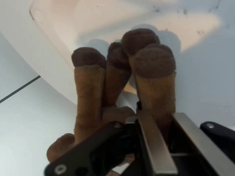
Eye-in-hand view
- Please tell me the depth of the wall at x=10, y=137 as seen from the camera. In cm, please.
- 82.5 cm
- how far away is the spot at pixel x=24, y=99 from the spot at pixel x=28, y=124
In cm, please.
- 12.9 cm
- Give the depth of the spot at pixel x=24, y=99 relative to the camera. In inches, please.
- 36.0 in
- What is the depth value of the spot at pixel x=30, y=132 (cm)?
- 87.5 cm
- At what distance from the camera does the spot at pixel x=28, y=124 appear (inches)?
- 34.7 in
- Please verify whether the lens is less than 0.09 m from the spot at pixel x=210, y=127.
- no
